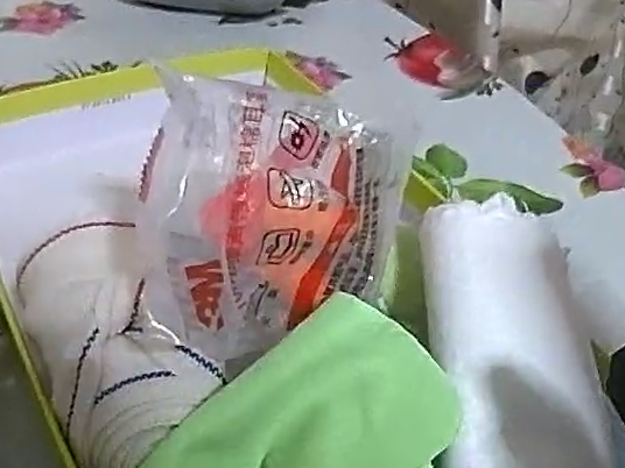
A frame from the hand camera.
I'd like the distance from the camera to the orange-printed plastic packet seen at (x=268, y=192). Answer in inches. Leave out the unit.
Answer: 6.9
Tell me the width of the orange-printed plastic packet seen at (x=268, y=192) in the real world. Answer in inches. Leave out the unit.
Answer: 2.5
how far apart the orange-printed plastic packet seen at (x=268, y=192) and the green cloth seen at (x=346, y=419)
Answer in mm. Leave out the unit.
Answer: 62
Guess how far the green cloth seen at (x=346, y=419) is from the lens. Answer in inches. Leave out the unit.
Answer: 6.1
